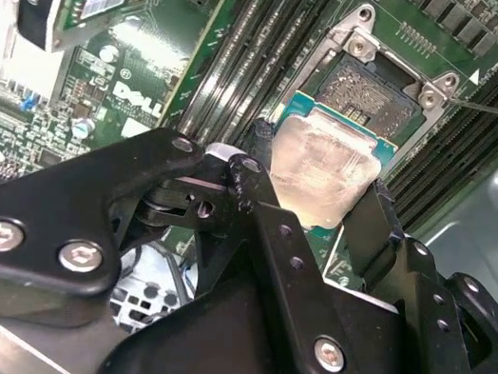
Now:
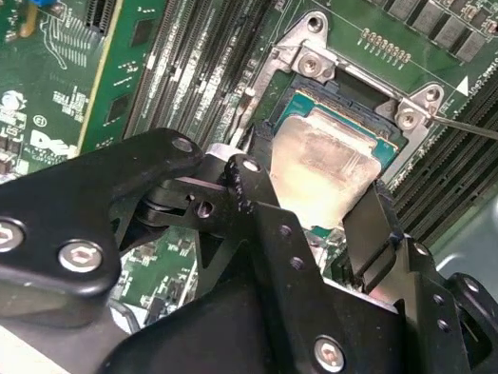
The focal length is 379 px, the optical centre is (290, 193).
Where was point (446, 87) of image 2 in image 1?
[461, 76]
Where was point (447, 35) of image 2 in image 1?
[467, 33]
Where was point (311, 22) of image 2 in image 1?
[362, 12]
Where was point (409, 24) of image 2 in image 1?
[438, 21]
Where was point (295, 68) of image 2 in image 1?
[345, 48]
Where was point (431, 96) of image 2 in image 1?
[449, 83]
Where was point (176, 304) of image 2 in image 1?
hidden
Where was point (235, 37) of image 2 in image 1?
[300, 19]
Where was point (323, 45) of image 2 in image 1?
[369, 32]
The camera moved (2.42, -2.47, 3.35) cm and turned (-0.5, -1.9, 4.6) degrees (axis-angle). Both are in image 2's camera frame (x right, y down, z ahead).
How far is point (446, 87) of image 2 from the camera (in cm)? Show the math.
In image 1: (461, 76)
Lens distortion: small
Corrected for the turn = (461, 76) rotated by (0.5, 1.9, -4.6) degrees = (467, 56)
Disparity in y = 56 − 87 = -31 px
Pixels from centre = 56 − 193 = -137 px
Depth = (focal length × move down − pixels from centre × move ahead) / disparity = (379 × (-2.47) − (-137) × 3.35) / (-31) = (-936.13 − (-458.95)) / (-31) = -477.18 / (-31) = 15.4 cm
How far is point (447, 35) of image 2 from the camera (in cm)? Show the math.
In image 1: (467, 33)
Lens distortion: small
Corrected for the turn = (467, 33) rotated by (0.5, 1.9, -4.6) degrees = (469, 12)
Disparity in y = 12 − 35 = -23 px
Pixels from centre = 12 − 193 = -181 px
Depth = (focal length × move down − pixels from centre × move ahead) / disparity = (379 × (-2.47) − (-181) × 3.35) / (-23) = (-936.13 − (-606.35)) / (-23) = -329.78 / (-23) = 14.3 cm
